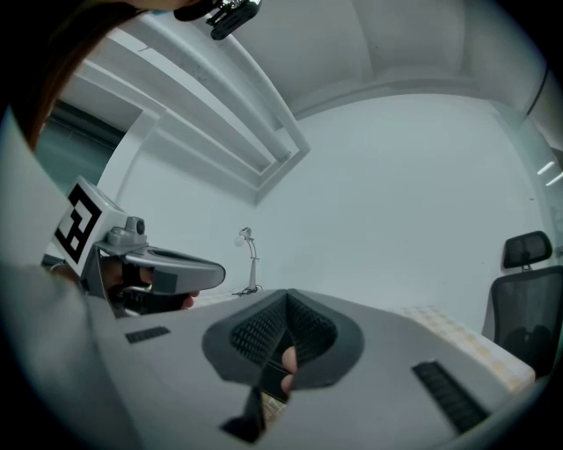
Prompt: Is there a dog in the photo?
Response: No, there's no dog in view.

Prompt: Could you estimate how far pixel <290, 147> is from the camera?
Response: Approx. 114.5 cm.

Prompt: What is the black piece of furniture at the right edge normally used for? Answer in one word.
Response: Sitting

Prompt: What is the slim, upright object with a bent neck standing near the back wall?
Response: It looks like a small desk lamp.

